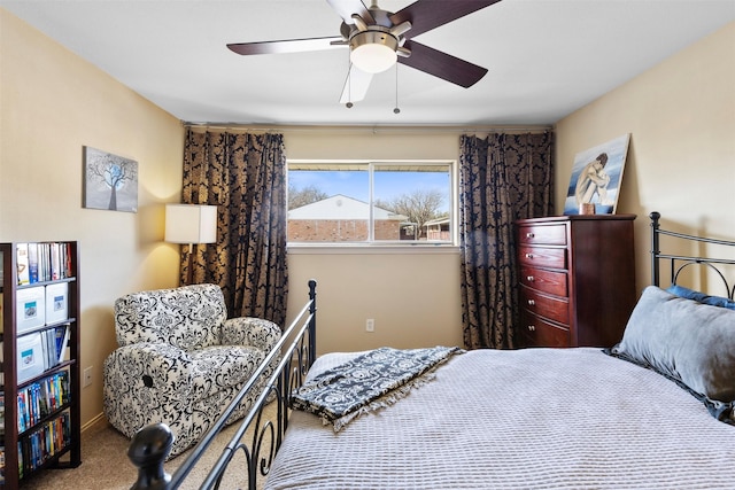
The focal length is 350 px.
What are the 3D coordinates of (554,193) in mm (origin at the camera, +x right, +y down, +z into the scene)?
(1917, -531, 3588)

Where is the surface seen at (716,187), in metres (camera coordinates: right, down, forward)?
(2.02, -0.33, 2.02)

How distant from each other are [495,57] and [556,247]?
1446 millimetres

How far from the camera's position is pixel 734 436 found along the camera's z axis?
1.06 m

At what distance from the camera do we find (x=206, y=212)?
3062 millimetres

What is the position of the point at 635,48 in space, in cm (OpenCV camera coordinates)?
(168, -123, 218)

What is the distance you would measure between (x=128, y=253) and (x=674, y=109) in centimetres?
401

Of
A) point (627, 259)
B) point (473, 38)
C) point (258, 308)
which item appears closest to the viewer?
point (473, 38)

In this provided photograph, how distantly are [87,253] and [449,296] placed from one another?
3018mm

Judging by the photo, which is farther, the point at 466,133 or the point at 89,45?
the point at 466,133

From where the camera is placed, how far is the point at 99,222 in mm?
2447

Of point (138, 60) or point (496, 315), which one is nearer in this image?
point (138, 60)

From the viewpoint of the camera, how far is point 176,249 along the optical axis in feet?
11.2

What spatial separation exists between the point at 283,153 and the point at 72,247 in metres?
1.95

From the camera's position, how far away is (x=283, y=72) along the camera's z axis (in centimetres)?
246

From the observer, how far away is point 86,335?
2352 millimetres

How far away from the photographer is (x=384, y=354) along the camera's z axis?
1.81 m

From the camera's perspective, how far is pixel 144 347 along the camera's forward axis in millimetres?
2195

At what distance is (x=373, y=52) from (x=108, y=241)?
2354 millimetres

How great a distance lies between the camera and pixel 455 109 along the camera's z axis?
3.15 meters

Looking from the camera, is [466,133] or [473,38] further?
[466,133]

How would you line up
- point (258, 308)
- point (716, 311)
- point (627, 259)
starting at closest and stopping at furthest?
point (716, 311) < point (627, 259) < point (258, 308)

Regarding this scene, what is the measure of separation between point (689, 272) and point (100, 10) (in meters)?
3.70
